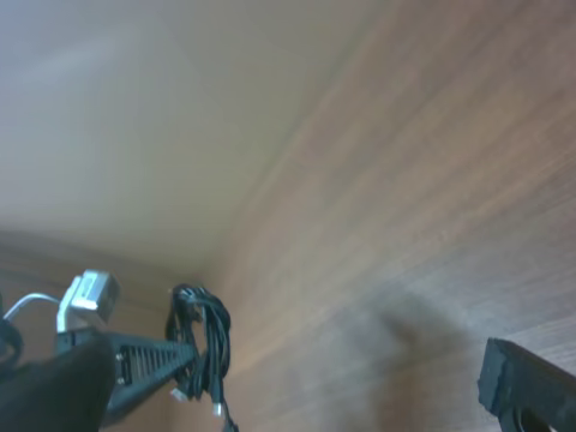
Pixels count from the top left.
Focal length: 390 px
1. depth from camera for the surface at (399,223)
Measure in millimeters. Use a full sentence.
From the lens, the surface at (399,223) is about 359 mm away.
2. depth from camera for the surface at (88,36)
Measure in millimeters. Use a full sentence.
From the lens, the surface at (88,36) is about 586 mm away.
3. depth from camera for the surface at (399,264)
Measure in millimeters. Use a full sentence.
From the lens, the surface at (399,264) is about 341 mm away.
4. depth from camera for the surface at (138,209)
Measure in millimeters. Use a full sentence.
From the lens, the surface at (138,209) is about 903 mm away.
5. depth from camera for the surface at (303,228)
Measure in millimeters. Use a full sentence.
From the lens, the surface at (303,228) is about 558 mm away.
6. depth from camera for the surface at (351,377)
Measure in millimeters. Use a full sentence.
From the lens, the surface at (351,377) is about 354 mm away.
